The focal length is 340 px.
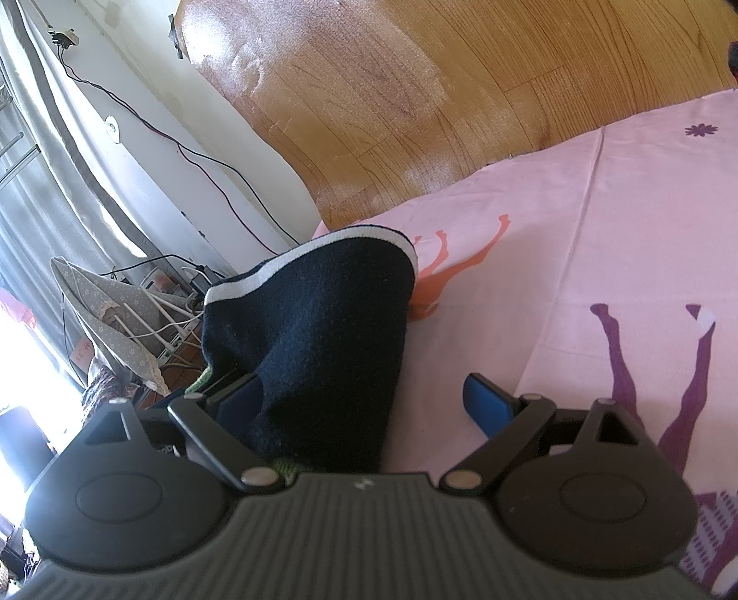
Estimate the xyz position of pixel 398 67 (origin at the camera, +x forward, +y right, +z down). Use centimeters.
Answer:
(26.8, 2.7, -23.5)

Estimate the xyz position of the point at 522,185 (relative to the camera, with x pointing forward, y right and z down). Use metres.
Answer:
(0.291, 0.145, -0.123)

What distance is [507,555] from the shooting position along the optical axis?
0.042m

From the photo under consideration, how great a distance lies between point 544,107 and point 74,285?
3.107 feet

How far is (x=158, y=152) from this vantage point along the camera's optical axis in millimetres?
567

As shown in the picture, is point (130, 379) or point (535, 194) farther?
point (130, 379)

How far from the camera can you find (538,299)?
19.6cm

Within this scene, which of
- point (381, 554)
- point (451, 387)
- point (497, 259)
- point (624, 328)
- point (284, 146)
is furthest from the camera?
point (284, 146)

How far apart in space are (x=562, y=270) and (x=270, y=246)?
632mm

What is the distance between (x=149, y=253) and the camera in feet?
2.847

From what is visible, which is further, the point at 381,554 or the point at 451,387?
the point at 451,387

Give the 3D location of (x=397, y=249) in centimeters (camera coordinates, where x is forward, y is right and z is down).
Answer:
(18.9, 1.5, -3.6)

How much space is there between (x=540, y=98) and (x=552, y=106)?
0.014 metres

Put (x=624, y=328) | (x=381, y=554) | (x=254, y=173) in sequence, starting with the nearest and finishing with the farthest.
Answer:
(x=381, y=554) → (x=624, y=328) → (x=254, y=173)

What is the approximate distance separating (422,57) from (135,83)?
648mm

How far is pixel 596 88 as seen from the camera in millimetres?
210

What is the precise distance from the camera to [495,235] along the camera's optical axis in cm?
28.1

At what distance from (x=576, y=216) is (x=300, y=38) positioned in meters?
0.335

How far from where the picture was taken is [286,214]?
0.628 metres

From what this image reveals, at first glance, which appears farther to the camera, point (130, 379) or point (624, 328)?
point (130, 379)

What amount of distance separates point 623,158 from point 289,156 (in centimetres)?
43.6

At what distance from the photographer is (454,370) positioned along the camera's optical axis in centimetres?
19.8

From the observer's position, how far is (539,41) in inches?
7.09
